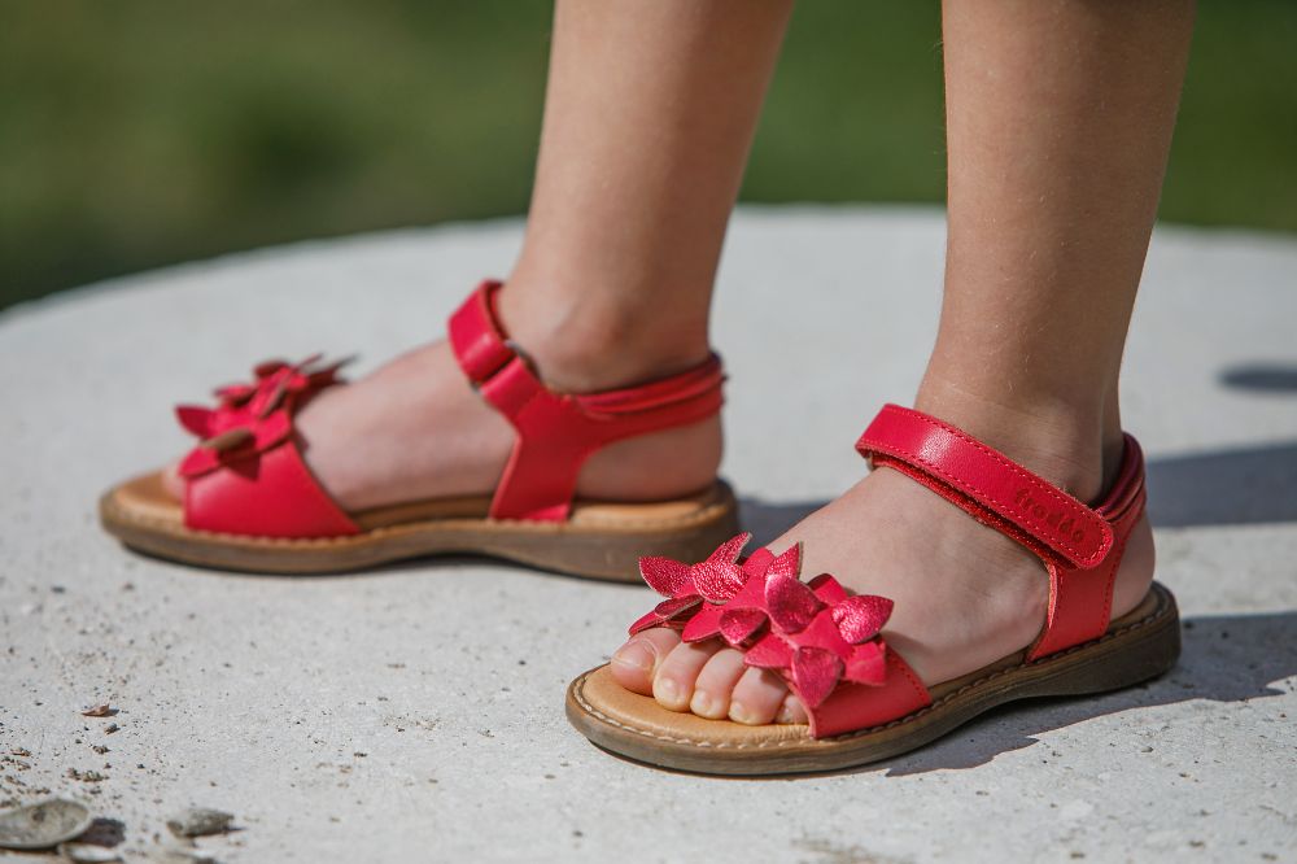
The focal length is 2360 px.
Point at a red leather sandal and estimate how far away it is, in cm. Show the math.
Location: (510, 526)
Opposite edges: (105, 494), (723, 484)
Apparent size = √((723 − 105)² + (494 − 484)²) = 618 px
Physical size ≈ 17.9 cm
Depth = focal length × physical size / apparent size = 2360 × 17.9 / 618 = 68.4 cm
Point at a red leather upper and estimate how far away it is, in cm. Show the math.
Location: (531, 480)
Opposite edges: (180, 468), (717, 391)
Apparent size = √((717 − 180)² + (468 − 391)²) = 542 px
Physical size ≈ 15.7 cm
Depth = focal length × physical size / apparent size = 2360 × 15.7 / 542 = 68.4 cm
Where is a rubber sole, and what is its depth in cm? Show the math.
Location: (441, 532)
Opposite edges: (104, 527), (737, 532)
Apparent size = √((737 − 104)² + (532 − 527)²) = 633 px
Physical size ≈ 18.4 cm
Depth = focal length × physical size / apparent size = 2360 × 18.4 / 633 = 68.6 cm
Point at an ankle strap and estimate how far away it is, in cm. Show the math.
Location: (1022, 514)
Opposite edges: (880, 413), (1116, 576)
Apparent size = √((1116 − 880)² + (576 − 413)²) = 287 px
Physical size ≈ 7.2 cm
Depth = focal length × physical size / apparent size = 2360 × 7.2 / 287 = 59.2 cm
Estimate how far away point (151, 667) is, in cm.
62.7
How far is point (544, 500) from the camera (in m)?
0.685
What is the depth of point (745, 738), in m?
0.568
